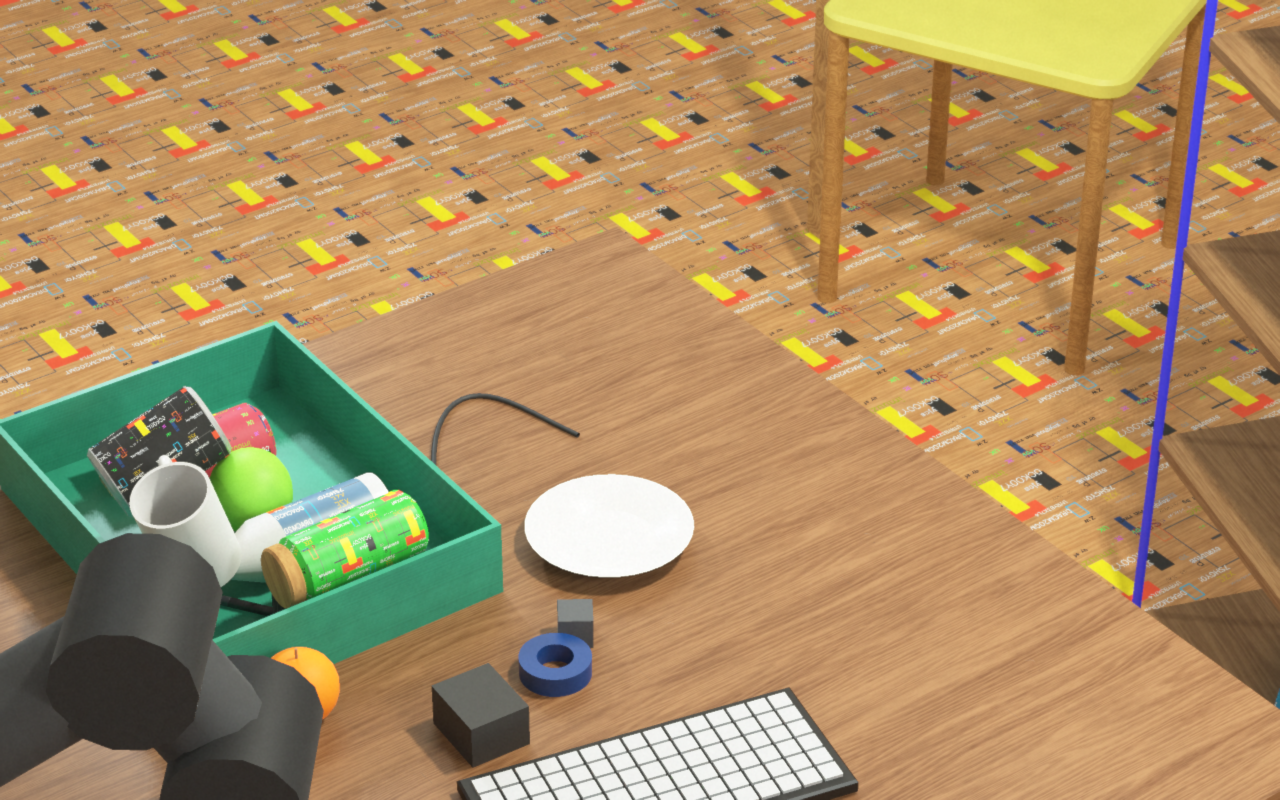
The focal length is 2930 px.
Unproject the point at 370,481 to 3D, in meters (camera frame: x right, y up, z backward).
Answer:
(-0.243, -0.074, -2.641)

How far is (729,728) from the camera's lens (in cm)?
243.4

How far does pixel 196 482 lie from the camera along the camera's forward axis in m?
2.530

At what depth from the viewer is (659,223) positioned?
14.352 ft

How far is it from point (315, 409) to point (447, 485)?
0.248 meters

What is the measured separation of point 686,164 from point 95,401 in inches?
74.85

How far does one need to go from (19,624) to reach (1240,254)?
145.2cm

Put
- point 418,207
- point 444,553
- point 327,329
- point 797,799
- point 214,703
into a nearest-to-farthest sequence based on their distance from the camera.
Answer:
point 214,703 < point 797,799 < point 444,553 < point 327,329 < point 418,207

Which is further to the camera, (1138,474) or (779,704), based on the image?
(1138,474)

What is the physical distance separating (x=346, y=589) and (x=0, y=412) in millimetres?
1602

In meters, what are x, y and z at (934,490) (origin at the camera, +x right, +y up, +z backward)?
(0.275, -0.085, -2.737)

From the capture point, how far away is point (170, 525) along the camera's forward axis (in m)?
2.473

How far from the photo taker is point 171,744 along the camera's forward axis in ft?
6.967

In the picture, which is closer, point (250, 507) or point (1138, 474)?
point (250, 507)

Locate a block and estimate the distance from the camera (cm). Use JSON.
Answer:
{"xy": [576, 619], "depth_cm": 252.9}

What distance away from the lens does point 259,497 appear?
262.6 centimetres

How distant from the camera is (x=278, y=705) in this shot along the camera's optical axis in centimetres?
216.7

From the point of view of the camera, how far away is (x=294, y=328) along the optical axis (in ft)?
13.575
